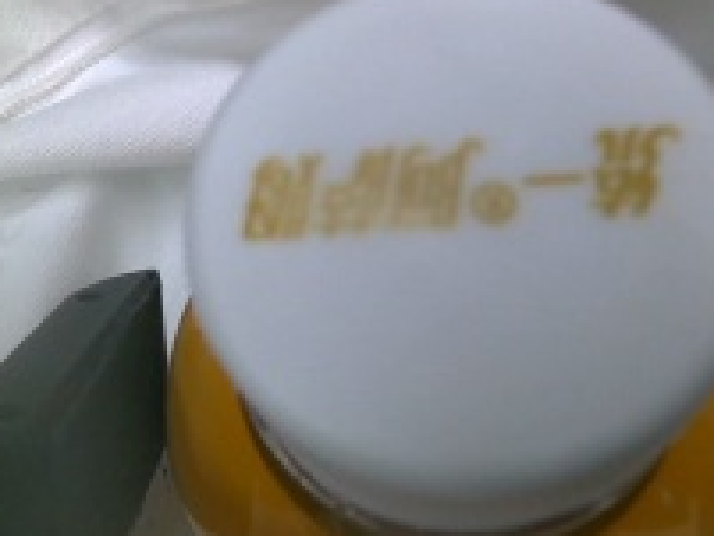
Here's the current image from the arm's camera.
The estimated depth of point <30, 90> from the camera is 14.7 centimetres.
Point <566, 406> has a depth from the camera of 2.9 centimetres.
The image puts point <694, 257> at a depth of 3.3 centimetres.
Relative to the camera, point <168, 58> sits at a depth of 14.1 centimetres.
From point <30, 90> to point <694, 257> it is 14.2 centimetres.
